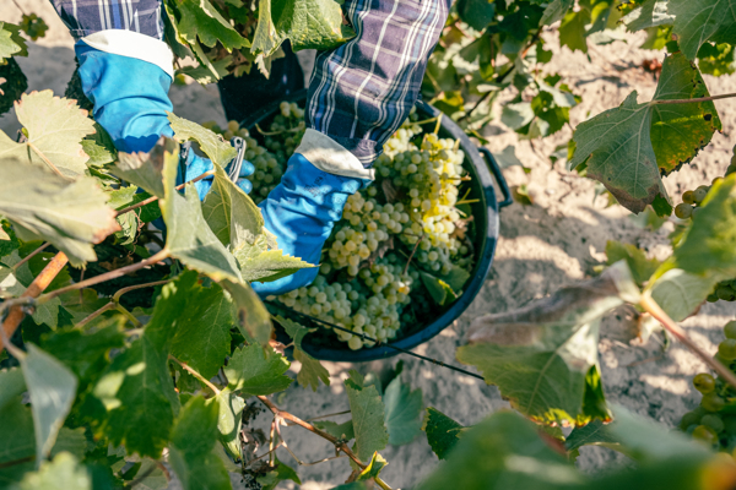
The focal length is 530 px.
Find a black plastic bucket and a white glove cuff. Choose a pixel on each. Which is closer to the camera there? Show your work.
Black plastic bucket: pixel (479, 213), depth ~ 96.5 cm
White glove cuff: pixel (134, 47), depth ~ 71.7 cm
Comparison: 71.7 < 96.5
Closer to the camera: white glove cuff
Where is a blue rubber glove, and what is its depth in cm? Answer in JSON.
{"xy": [138, 107], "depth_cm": 73.5}
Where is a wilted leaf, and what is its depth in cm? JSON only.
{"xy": [366, 417], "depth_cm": 60.5}
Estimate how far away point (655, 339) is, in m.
1.14
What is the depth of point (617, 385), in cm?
110.9
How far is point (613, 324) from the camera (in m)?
1.16
